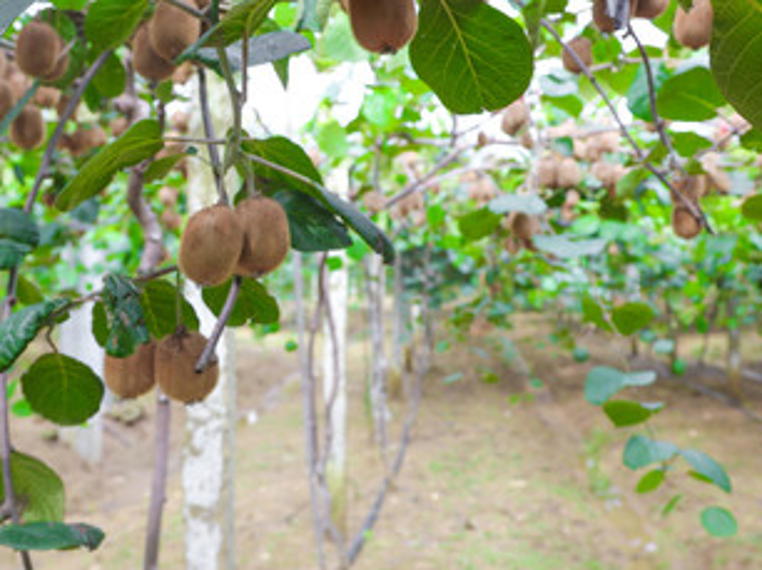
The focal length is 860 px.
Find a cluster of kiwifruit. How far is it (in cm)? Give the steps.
Pixel: (235, 242)
Endpoints: (180, 260), (287, 222)
Size in the image = sqrt((287 - 180)^2 + (260 - 222)^2) = 114 px
Real size: about 8.1 cm
Distance from the camera = focal length * real size / size in the image = 860 * 8.1 / 114 = 61.1 cm
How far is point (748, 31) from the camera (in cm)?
56.6
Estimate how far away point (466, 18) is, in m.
0.669
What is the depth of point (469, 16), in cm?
66.7
